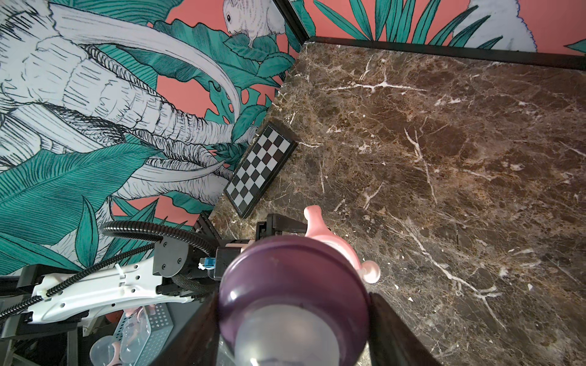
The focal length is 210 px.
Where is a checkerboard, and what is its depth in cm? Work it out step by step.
Pixel: (261, 164)
Edges: (233, 205), (284, 131)
Size in the image = √((284 − 233)² + (205 − 131)²) = 90 px
True size ≈ 27.8 cm
Distance from the camera = focal length × true size / size in the image = 210 × 27.8 / 90 = 64.9 cm
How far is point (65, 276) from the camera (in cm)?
32.5
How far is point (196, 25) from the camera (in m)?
0.547
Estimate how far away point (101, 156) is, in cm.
53.7
